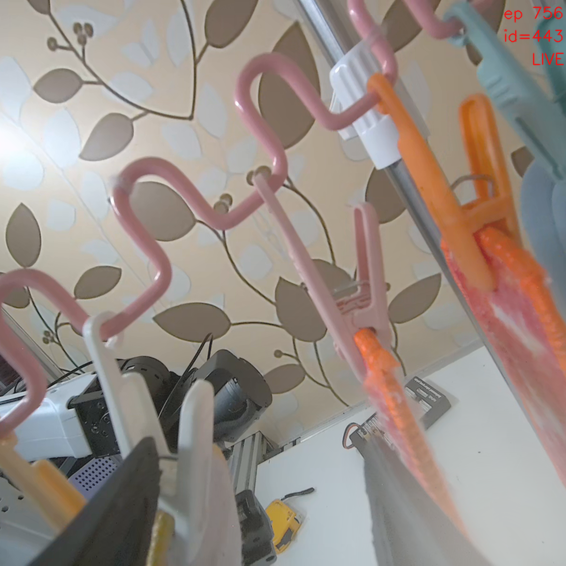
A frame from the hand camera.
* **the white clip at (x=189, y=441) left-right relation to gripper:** Left.
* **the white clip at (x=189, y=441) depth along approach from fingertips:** 6 mm.
